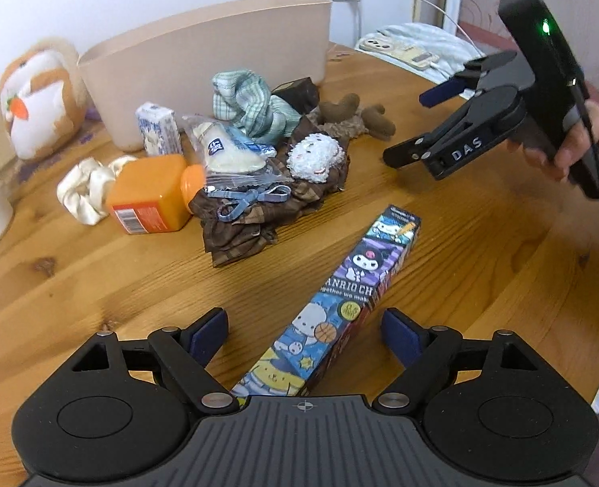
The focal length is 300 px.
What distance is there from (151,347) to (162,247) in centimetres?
13.0

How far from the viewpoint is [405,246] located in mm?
162

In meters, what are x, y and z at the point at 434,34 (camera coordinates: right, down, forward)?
(0.295, -0.459, 0.493)

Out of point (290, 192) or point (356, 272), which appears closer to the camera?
point (356, 272)

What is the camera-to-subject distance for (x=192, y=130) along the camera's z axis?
0.217 metres

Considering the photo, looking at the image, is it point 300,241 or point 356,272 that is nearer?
point 356,272

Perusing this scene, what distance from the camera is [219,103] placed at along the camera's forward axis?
0.226 metres

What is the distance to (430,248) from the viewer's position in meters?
0.191

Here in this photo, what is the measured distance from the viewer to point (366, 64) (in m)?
0.426

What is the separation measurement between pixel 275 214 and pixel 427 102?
0.210m

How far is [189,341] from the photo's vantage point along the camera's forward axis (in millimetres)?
103

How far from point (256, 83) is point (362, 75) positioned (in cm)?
25.4

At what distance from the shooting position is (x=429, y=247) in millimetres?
191

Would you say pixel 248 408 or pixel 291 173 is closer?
pixel 248 408

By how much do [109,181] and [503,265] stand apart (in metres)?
0.307

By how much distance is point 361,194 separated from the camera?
0.739 ft

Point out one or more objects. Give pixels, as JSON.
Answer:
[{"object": "plush toy", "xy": [39, 99]}]

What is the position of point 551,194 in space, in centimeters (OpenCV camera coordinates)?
(25.8, -5.0, 22.3)
